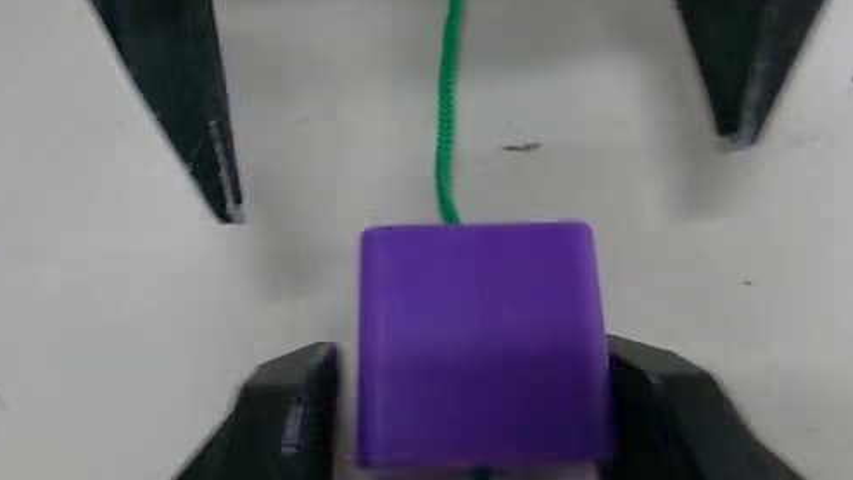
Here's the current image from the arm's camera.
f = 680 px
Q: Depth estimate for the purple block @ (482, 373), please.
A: The depth is 8cm.
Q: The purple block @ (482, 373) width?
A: 3cm or so.
